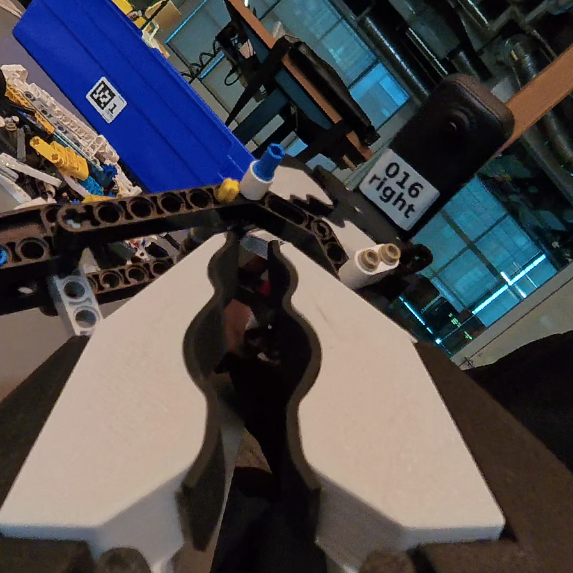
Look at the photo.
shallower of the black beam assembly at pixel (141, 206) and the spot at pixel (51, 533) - the spot at pixel (51, 533)
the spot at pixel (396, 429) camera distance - 7.8 cm
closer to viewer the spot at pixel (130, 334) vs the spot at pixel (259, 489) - the spot at pixel (130, 334)
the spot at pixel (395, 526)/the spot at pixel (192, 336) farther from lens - the spot at pixel (192, 336)
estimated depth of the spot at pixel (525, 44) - 385.5 cm
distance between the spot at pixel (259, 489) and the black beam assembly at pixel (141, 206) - 20.3 cm
